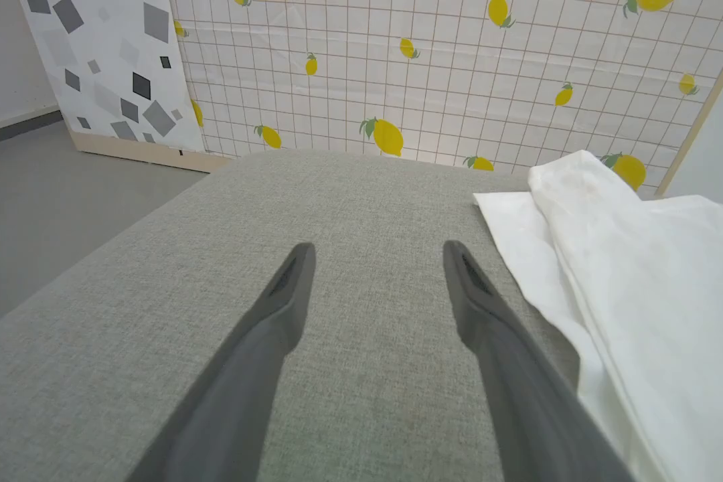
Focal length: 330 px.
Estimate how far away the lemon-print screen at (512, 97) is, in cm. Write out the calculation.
Real size ≈ 127.8 cm
Opposite edges: (190, 97), (715, 97)
Size in pixels = 715 − 190 = 525 px
Depth = focal length × real size / size in pixels = 330 × 127.8 / 525 = 80.3 cm
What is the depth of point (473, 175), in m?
0.349
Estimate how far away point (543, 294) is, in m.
0.195
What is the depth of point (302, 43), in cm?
79.0
